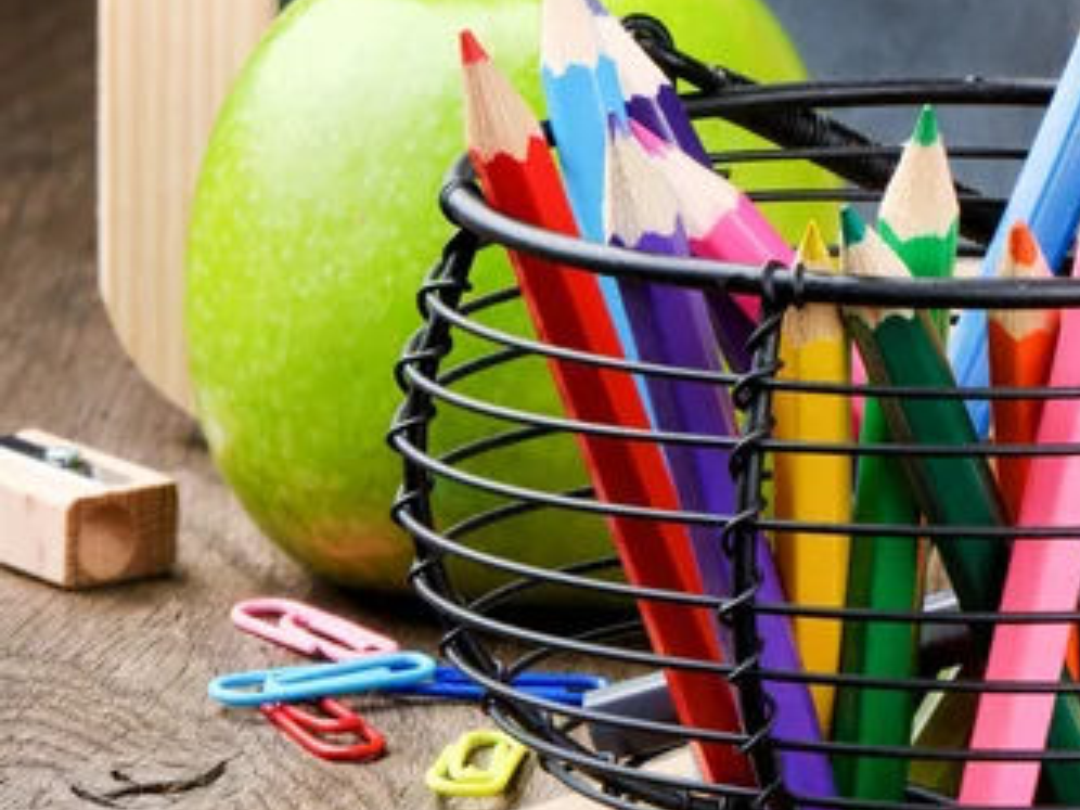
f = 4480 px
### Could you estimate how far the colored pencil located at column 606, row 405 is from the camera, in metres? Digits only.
0.439

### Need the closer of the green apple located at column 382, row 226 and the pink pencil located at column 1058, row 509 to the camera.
pink pencil

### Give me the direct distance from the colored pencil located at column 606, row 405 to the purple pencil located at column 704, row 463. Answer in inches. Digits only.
0.4

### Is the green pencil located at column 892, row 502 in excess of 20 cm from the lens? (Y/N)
Y.

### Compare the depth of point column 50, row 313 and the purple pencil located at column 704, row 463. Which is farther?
point column 50, row 313

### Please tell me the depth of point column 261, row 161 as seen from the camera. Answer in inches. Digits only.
23.9

